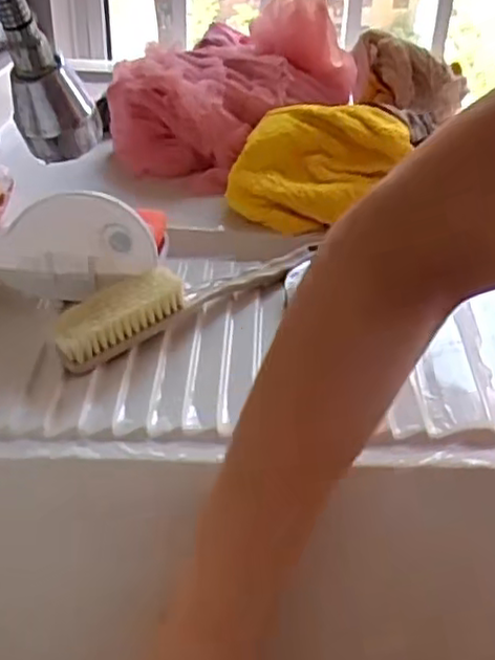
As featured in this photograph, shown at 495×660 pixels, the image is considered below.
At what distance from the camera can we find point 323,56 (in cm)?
73.4

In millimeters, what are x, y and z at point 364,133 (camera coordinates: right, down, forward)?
(94, -159, 577)

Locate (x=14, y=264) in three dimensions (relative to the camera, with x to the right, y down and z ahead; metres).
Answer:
(-0.166, -0.047, 0.512)

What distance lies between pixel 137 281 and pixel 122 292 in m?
0.015

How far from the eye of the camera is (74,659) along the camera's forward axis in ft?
1.514

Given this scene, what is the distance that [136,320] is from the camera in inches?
18.42

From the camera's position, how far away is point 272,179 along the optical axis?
587 mm

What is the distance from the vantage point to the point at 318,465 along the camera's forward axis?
13.66 inches

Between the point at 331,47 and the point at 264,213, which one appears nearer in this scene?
the point at 264,213

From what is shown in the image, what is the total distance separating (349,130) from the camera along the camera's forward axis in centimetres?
58.2

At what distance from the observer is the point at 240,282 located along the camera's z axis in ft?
1.725

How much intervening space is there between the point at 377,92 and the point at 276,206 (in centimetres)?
27.9

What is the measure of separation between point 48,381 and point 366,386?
219mm

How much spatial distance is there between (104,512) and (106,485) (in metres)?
0.020

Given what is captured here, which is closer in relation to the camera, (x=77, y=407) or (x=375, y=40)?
(x=77, y=407)

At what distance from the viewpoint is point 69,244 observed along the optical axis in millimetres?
501

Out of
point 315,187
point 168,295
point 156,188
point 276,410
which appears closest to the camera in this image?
point 276,410

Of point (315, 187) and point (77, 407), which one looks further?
point (315, 187)

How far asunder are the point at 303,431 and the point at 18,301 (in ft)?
0.895

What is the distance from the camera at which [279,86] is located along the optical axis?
67.0cm

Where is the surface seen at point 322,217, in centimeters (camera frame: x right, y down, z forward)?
(6.2, -9.3, 58.9)

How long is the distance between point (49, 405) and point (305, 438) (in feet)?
0.567

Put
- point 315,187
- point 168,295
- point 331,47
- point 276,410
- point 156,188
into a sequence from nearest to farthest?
point 276,410 → point 168,295 → point 315,187 → point 156,188 → point 331,47
